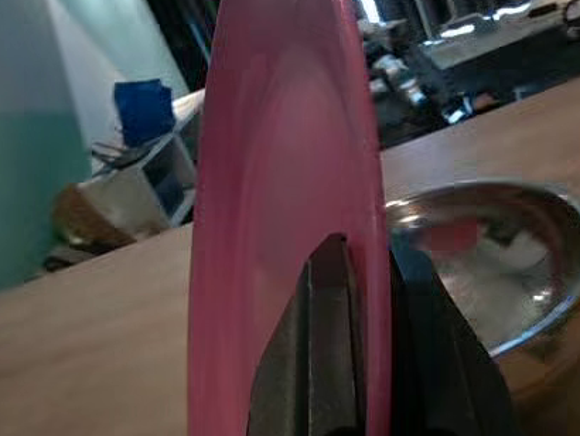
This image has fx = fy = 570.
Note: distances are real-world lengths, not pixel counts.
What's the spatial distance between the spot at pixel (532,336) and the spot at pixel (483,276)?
Roughly 8.7 centimetres in a straight line.
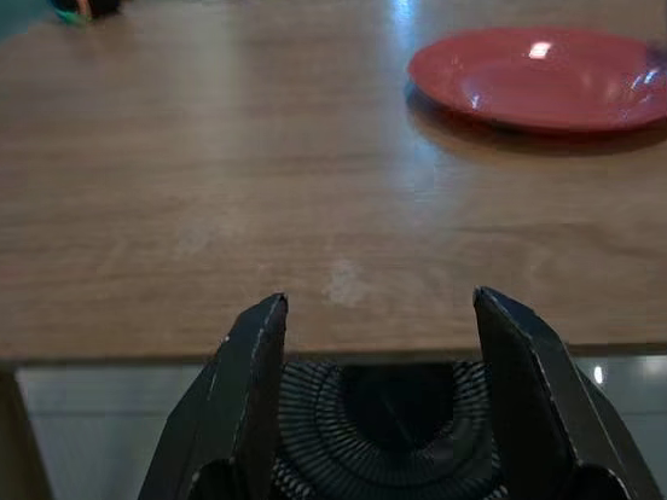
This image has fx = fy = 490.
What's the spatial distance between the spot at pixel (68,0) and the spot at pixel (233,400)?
Roughly 73.6 centimetres in a straight line.
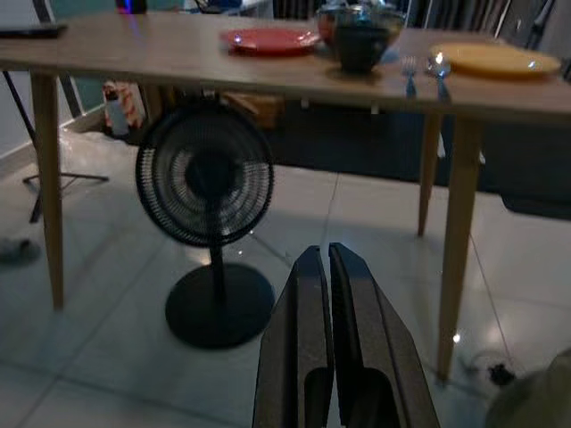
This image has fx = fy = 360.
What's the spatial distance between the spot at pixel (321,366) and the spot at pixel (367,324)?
Roughly 1.4 centimetres in a straight line.
